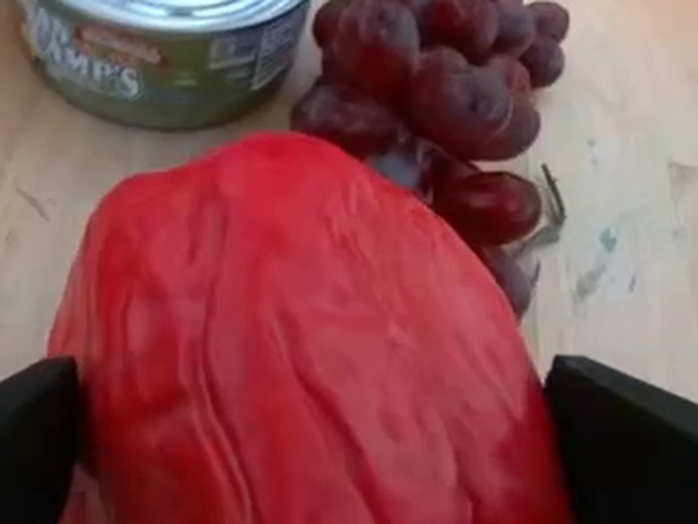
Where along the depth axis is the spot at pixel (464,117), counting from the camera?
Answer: 15.2 cm
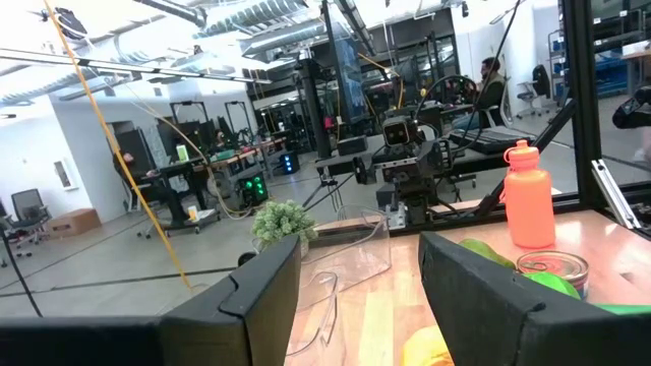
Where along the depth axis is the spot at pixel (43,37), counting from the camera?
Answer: 406.5 cm
